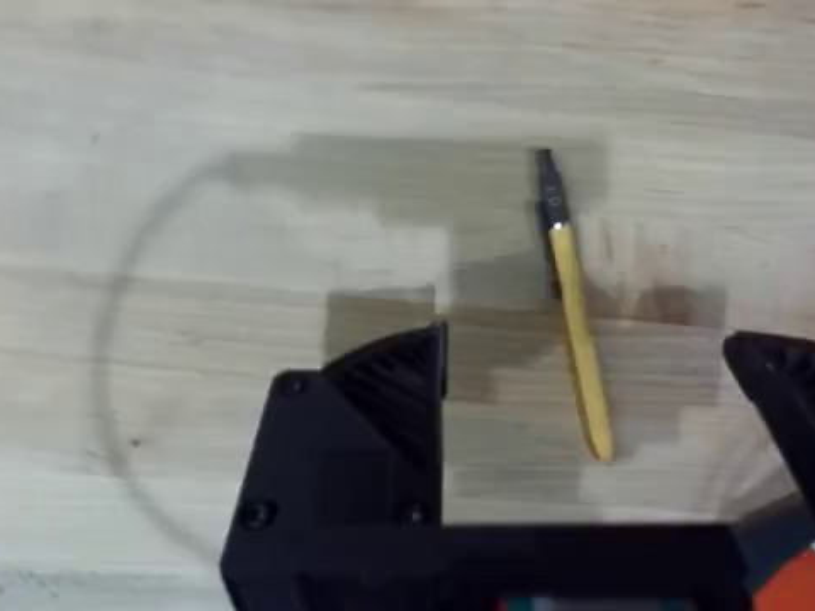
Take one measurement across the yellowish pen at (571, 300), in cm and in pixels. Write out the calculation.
Physical span: about 14.6 cm
Endpoints: (543, 150), (602, 460)
Span in pixels = sqrt((602 - 543)^2 + (460 - 150)^2) = 316 px
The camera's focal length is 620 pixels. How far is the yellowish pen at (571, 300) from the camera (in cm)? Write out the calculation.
Distance = focal length * physical span / span in pixels = 620 * 14.6 / 316 = 28.6 cm
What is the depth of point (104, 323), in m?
0.274
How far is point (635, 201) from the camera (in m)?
0.286
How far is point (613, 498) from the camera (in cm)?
30.0
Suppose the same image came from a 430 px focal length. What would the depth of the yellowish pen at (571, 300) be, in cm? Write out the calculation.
Distance = focal length * physical span / span in pixels = 430 * 14.6 / 316 = 19.9 cm
